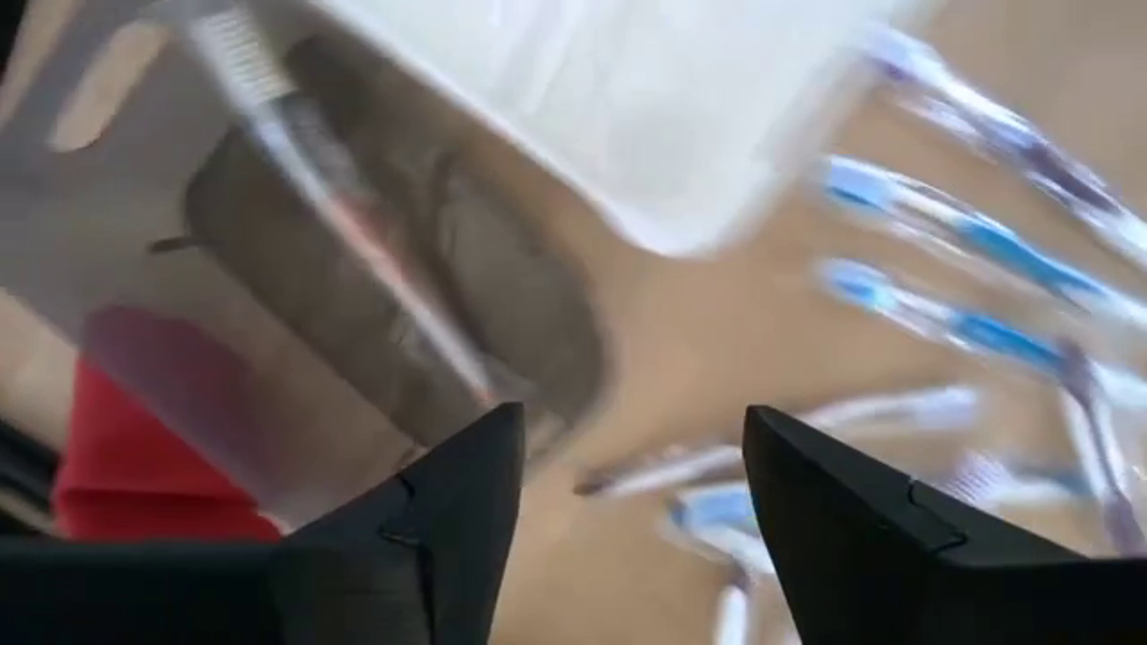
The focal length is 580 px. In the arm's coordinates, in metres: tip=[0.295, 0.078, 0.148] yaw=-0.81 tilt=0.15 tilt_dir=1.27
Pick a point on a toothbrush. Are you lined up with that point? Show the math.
Toothbrush: at (954, 106)
Spot straight below the gripper: (628, 295)
Gap right in the image ≈ 0.128 m
Gap up in the image ≈ 0.078 m
Image right, in the arm's axes = (cos(yaw), sin(yaw)) = (cos(-0.81), sin(-0.81)) = (0.689, -0.724)
Image up, in the arm's axes = (-sin(yaw), cos(yaw)) = (0.724, 0.689)
Move = gap right × image right + gap up × image up = 0.128 × (0.689, -0.724) + 0.078 × (0.724, 0.689) = (0.145, -0.039) m
Target = tip + move = (0.295, 0.078) + (0.145, -0.039) = (0.440, 0.039) m
Length of the move = √(0.145² + (-0.039)²) = 0.150 m
Lined up (within 0.02 m)? 0.150 ≥ 0.02, so no
